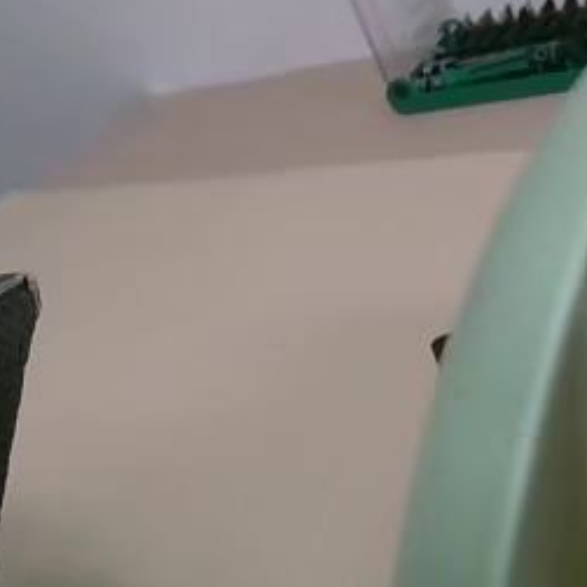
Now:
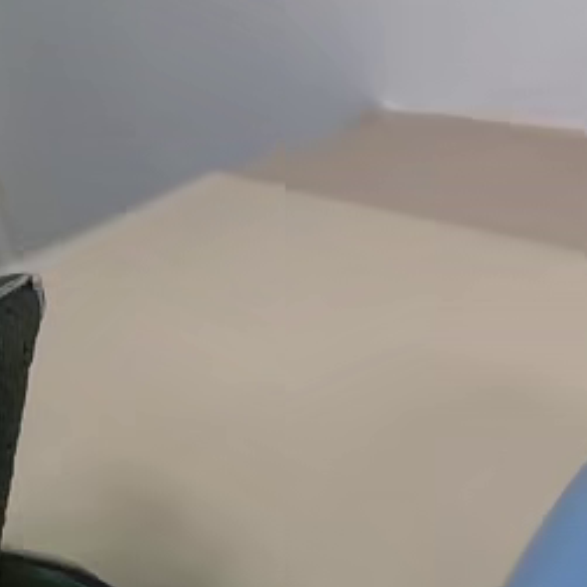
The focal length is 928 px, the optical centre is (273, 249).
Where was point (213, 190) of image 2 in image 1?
[11, 215]
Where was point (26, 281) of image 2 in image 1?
on the gripper
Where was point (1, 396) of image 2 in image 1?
on the gripper
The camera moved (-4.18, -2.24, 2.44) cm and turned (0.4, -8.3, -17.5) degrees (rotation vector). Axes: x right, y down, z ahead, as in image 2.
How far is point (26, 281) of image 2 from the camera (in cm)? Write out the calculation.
Match in image 1: it moves with the camera, so can't triangulate
Depth ~ 9.9 cm
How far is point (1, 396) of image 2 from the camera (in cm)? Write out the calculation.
Match in image 1: it moves with the camera, so can't triangulate
Depth ~ 8.7 cm
